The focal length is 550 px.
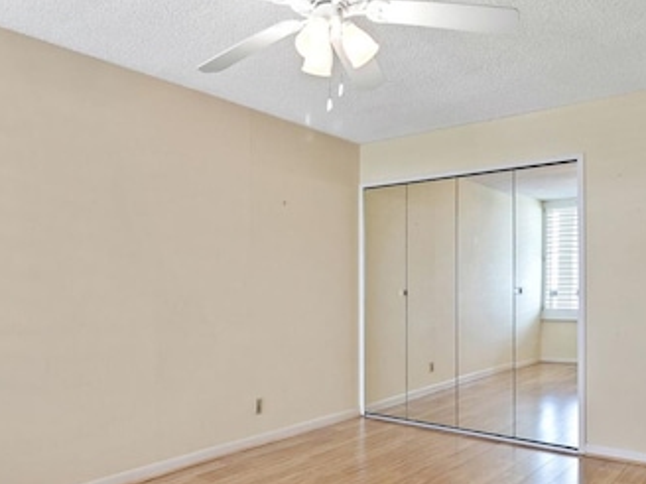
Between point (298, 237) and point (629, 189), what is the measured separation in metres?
2.40

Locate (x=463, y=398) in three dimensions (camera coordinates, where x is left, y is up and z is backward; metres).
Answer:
(-1.26, -1.43, -4.89)

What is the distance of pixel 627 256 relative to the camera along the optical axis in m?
3.93

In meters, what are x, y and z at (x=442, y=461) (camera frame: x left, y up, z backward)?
(-0.82, -1.53, -3.71)

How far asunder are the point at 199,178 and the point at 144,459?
6.20ft

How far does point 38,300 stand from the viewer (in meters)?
2.88

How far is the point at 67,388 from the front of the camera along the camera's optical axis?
2957 millimetres

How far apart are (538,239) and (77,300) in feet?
11.2

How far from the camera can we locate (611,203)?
4023 millimetres

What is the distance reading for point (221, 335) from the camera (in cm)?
384

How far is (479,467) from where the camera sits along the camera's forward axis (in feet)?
11.8

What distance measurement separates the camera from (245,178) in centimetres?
413

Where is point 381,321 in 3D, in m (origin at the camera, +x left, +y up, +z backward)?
(-0.54, -0.77, -5.17)

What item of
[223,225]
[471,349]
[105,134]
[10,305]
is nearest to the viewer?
[10,305]

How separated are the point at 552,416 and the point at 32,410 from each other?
377 cm

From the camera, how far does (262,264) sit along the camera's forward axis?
4218mm

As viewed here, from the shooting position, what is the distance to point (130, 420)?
3234mm

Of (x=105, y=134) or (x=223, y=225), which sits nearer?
(x=105, y=134)

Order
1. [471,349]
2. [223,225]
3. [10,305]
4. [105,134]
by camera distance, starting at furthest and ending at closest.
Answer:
[471,349]
[223,225]
[105,134]
[10,305]

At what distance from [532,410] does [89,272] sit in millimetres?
3585

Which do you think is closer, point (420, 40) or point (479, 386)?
point (420, 40)

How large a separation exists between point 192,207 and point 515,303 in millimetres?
2703

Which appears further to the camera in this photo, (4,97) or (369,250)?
(369,250)
